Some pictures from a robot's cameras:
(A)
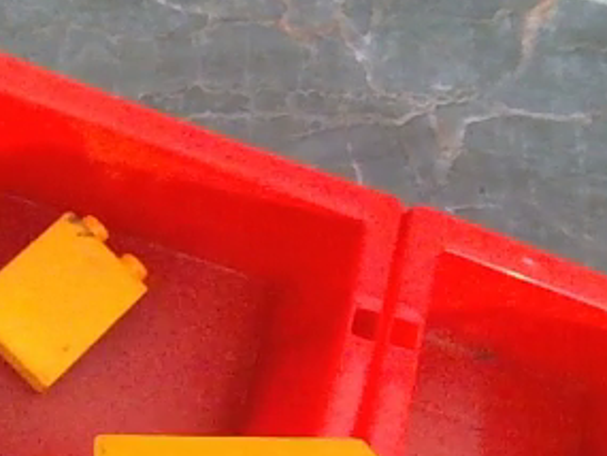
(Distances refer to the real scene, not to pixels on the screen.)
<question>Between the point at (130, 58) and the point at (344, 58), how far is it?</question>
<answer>~8 centimeters</answer>
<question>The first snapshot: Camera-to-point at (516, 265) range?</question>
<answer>~22 centimeters</answer>
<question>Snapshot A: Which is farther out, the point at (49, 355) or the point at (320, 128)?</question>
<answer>the point at (320, 128)</answer>
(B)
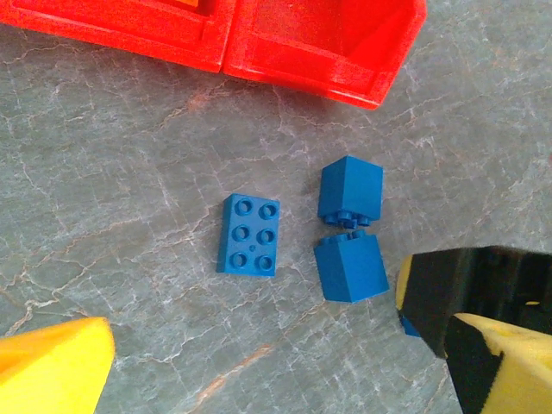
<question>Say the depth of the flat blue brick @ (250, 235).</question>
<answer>~20 centimeters</answer>
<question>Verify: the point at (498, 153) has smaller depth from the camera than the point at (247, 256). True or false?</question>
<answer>false</answer>
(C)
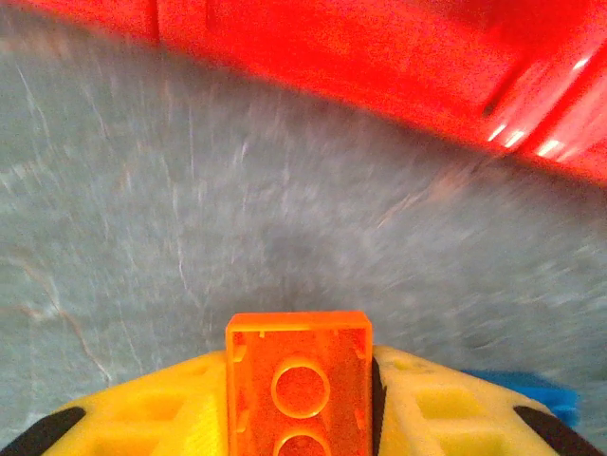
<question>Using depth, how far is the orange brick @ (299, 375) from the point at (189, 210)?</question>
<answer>~8 centimeters</answer>
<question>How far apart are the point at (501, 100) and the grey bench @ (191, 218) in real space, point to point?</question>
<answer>~11 centimeters</answer>
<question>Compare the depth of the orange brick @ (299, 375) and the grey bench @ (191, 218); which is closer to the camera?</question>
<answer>the orange brick</answer>
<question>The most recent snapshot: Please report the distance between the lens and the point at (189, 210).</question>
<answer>~14 centimeters</answer>
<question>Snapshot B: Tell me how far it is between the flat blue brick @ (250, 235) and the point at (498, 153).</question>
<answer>~30 centimeters</answer>
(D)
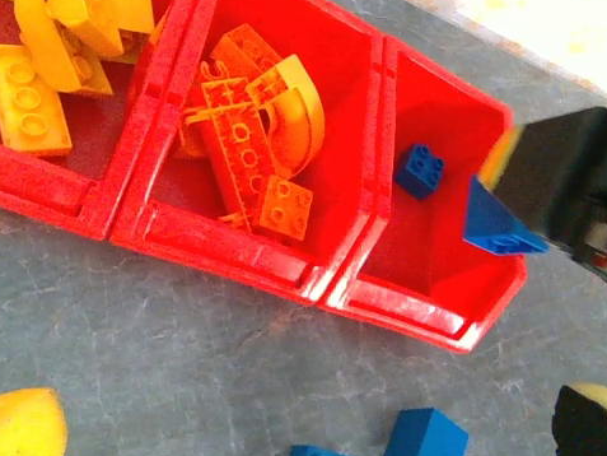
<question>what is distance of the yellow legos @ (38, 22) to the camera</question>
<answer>~25 centimeters</answer>
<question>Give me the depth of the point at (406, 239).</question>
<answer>~38 centimeters</answer>
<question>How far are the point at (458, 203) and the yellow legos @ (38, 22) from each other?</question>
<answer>~30 centimeters</answer>
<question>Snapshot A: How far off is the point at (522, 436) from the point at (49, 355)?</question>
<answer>~17 centimeters</answer>
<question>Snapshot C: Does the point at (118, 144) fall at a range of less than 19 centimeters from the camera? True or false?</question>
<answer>true</answer>
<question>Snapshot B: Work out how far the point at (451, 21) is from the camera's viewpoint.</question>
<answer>~36 centimeters</answer>
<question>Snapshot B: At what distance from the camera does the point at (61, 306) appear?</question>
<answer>~18 centimeters</answer>
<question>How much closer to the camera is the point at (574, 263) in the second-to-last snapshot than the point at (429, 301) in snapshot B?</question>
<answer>3 centimeters</answer>
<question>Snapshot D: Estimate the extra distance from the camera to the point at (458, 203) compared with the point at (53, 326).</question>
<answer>~14 centimeters</answer>
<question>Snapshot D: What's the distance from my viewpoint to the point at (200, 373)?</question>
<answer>~27 centimeters</answer>
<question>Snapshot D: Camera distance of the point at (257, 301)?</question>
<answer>~31 centimeters</answer>
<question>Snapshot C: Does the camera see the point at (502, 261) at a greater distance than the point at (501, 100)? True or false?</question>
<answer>true</answer>
